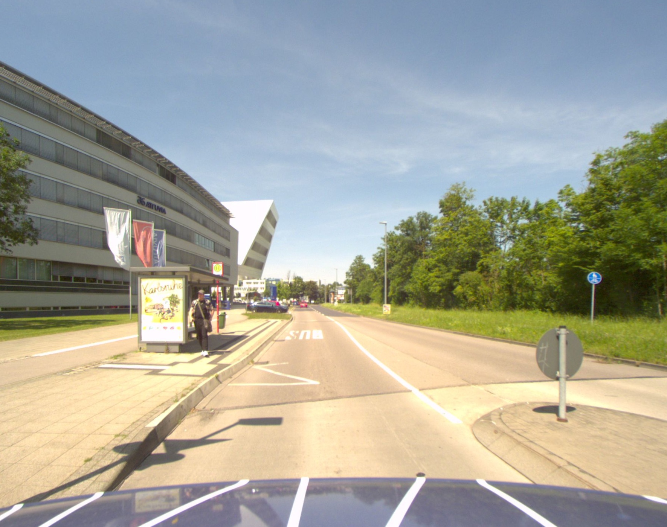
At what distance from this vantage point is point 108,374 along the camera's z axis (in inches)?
264

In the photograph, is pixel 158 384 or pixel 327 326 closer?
pixel 158 384

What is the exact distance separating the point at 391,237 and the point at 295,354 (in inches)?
2614

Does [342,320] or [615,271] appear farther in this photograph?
[342,320]

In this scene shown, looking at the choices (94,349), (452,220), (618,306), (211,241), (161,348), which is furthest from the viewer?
(211,241)

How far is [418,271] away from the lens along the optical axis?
55928 mm

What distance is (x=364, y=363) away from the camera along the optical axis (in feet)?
30.9

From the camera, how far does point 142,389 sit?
5.68 meters

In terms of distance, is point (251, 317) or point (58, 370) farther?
point (251, 317)

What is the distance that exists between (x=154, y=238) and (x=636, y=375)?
29314 mm

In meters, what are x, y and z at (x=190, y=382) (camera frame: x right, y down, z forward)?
(-2.87, 2.37, 6.38)

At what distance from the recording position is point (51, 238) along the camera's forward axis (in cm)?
2657

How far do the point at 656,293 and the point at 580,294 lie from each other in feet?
18.0

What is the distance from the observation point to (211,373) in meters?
7.28

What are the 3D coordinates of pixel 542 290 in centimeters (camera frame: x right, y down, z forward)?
(1648, 228, 2872)

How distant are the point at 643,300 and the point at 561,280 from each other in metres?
4.09

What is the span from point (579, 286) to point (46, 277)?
43.6 metres

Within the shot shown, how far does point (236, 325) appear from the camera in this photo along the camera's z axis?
20.5m

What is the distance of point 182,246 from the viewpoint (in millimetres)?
43676

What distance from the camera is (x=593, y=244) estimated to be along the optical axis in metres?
21.0

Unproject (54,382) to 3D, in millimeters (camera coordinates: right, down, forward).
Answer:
(-5303, 2236, 5842)

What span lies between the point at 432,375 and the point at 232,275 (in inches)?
2405

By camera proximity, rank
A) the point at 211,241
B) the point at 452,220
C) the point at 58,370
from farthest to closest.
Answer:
the point at 211,241 → the point at 452,220 → the point at 58,370
